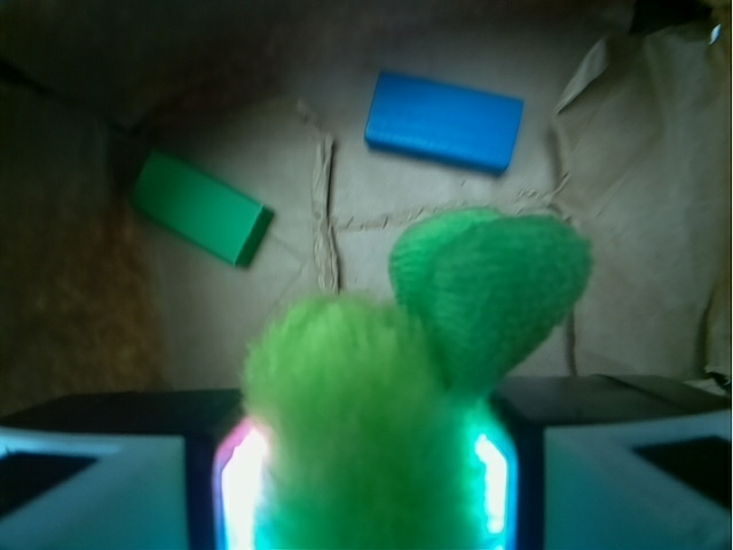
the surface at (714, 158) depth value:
5.5 inches.
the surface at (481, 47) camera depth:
6.6 inches.
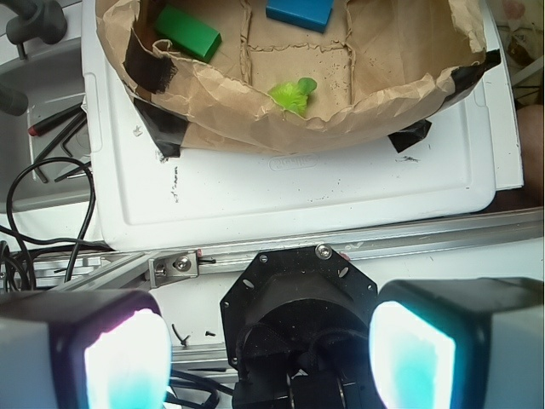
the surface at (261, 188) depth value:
11.2 inches.
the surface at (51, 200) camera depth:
11.6 inches.
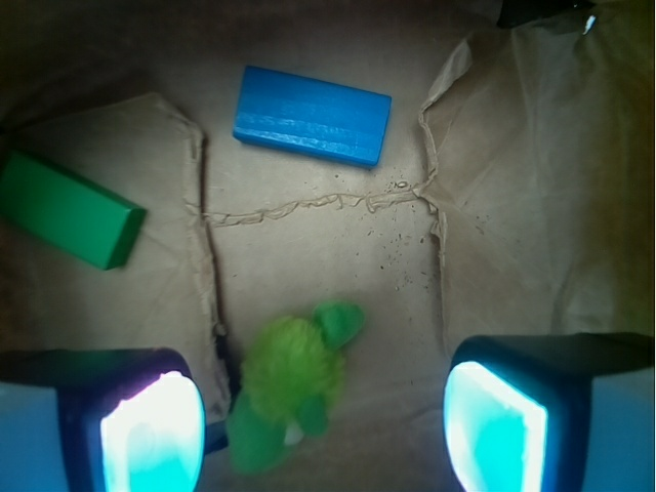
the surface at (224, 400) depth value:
5.7 inches.
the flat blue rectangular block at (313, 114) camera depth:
5.5 inches.
